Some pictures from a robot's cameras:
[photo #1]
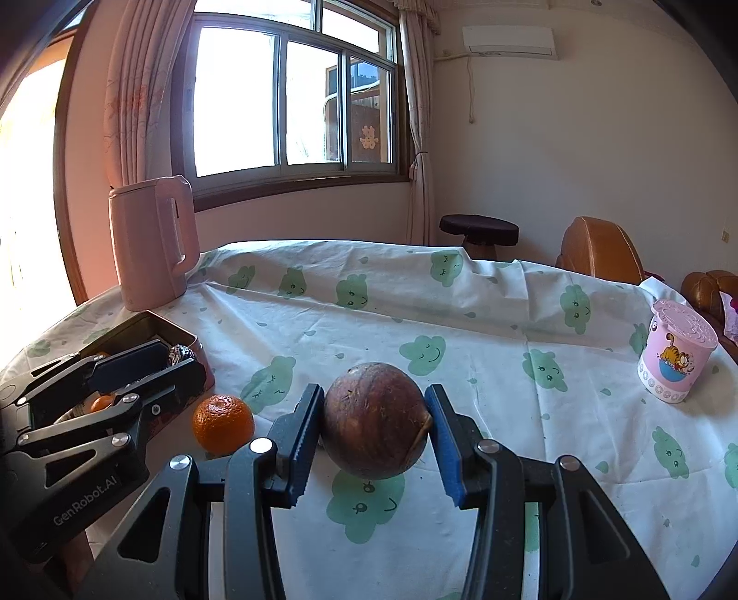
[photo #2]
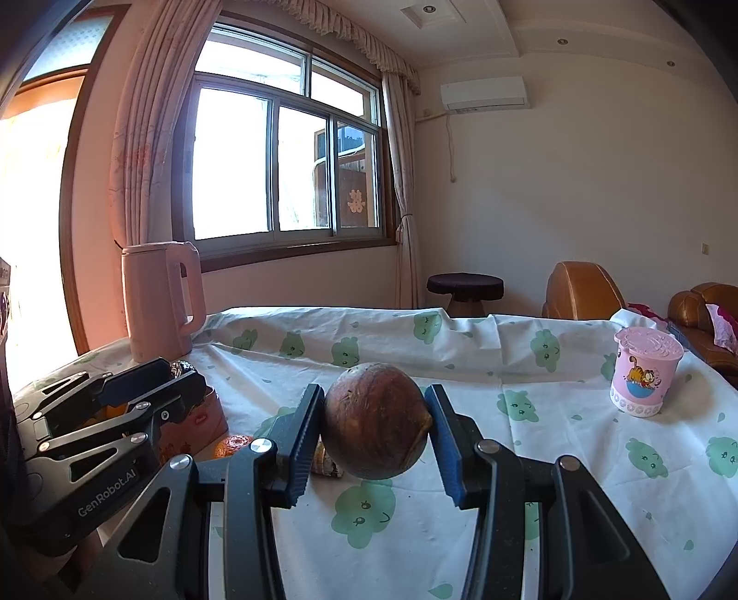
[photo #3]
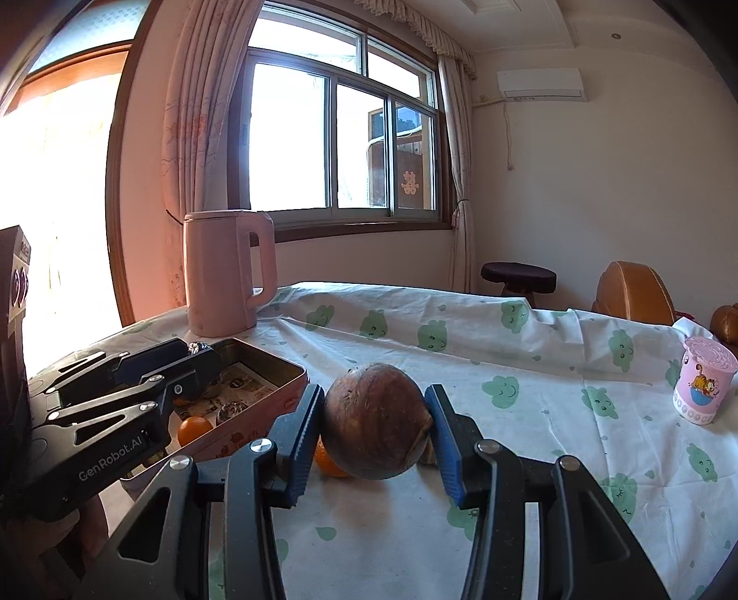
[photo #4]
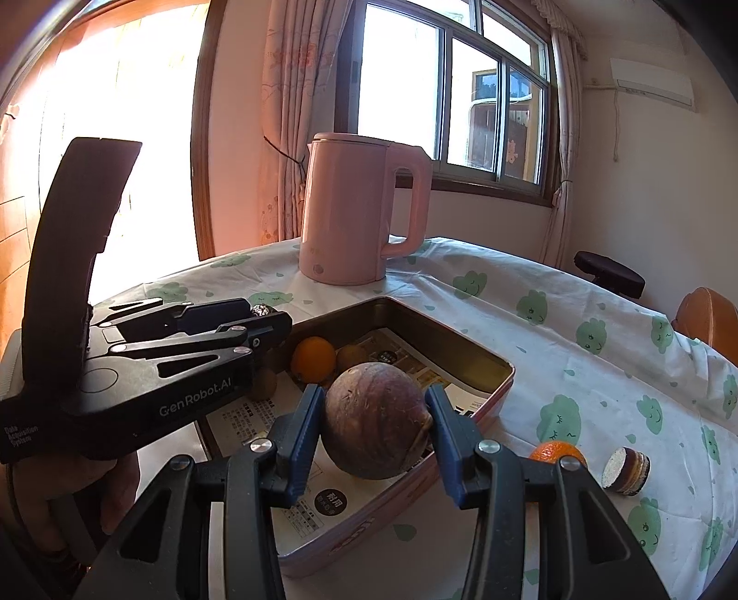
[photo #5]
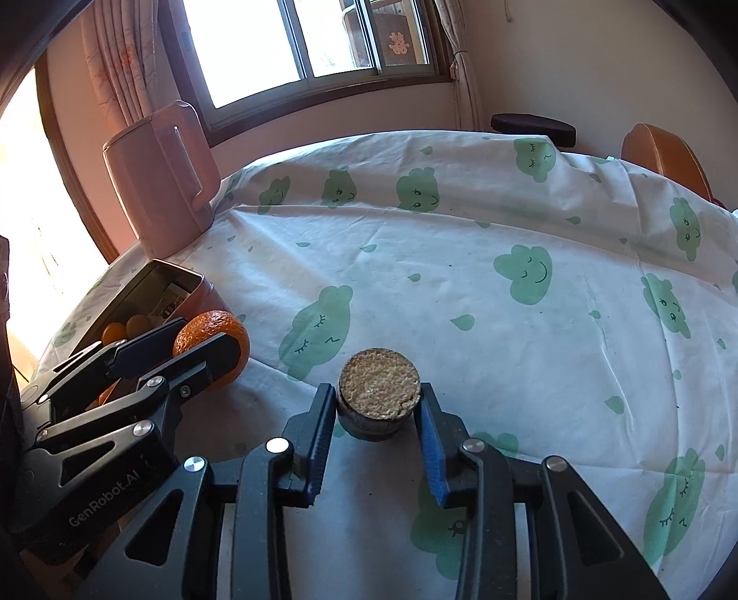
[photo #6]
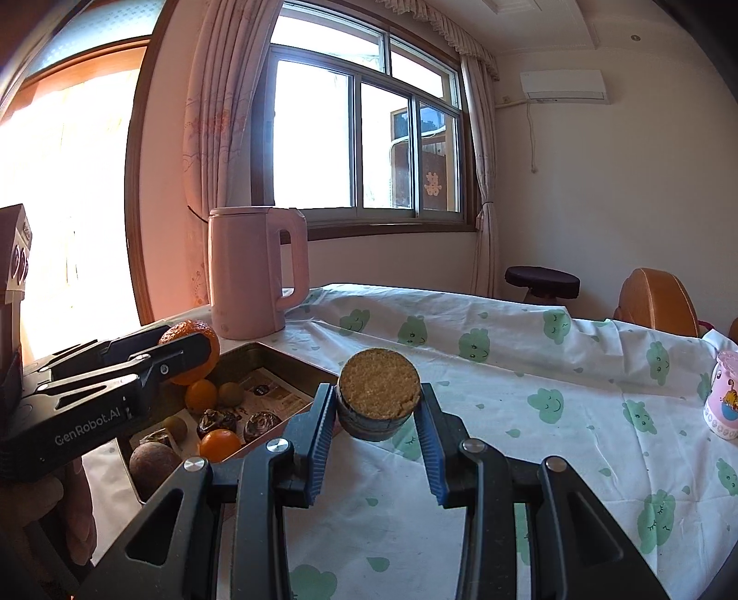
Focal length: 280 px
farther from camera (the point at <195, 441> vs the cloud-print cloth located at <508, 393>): the cloud-print cloth located at <508, 393>
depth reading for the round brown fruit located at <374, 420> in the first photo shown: 9 centimetres
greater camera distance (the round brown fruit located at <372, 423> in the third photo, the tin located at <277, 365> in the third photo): the tin
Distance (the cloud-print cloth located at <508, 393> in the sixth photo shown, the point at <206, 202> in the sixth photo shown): 105 centimetres
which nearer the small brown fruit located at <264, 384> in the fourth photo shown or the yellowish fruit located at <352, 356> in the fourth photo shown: the small brown fruit
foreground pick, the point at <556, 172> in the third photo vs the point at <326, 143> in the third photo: the point at <326, 143> in the third photo
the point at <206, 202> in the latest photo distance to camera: 83 centimetres
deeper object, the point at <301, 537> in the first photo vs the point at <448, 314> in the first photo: the point at <448, 314> in the first photo
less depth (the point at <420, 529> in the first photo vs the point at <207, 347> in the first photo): the point at <420, 529> in the first photo
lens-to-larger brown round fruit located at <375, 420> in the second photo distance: 9 centimetres
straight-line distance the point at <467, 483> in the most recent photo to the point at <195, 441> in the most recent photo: 25 centimetres
